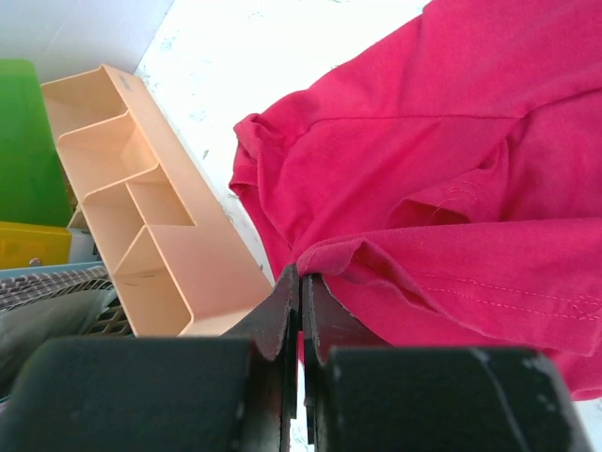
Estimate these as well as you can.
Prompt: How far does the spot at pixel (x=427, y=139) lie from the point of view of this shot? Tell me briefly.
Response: That's 23.0 centimeters.

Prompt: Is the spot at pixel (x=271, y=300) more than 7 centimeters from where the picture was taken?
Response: Yes.

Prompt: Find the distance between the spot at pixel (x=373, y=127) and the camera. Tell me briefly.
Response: Looks like 24.9 centimeters.

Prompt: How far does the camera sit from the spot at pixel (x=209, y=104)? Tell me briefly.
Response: Looks like 36.2 centimeters.

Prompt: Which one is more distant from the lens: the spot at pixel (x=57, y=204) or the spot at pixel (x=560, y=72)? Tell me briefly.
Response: Looks like the spot at pixel (x=57, y=204).

